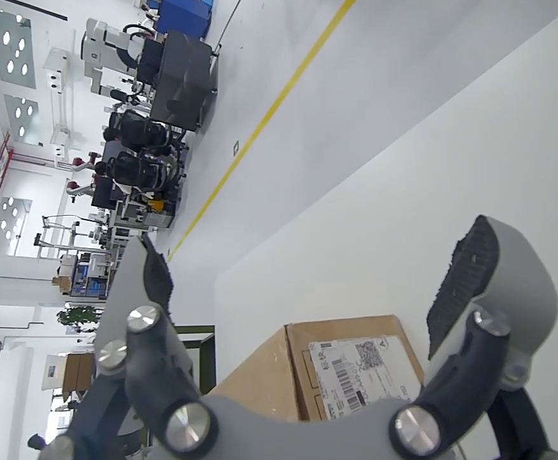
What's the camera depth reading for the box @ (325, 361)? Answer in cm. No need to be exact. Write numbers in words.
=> twenty-seven centimetres
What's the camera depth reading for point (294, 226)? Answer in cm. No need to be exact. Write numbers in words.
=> sixty centimetres
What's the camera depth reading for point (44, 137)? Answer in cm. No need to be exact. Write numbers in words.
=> six hundred fifty-four centimetres
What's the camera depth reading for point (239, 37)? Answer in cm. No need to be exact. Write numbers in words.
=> three hundred thirty-two centimetres
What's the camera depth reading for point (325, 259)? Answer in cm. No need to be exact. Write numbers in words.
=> fifty-one centimetres
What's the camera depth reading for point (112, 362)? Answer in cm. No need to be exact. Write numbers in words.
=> eight centimetres
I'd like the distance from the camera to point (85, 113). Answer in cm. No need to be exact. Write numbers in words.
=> six hundred four centimetres
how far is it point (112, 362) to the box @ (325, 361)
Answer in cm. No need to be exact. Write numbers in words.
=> twenty-two centimetres
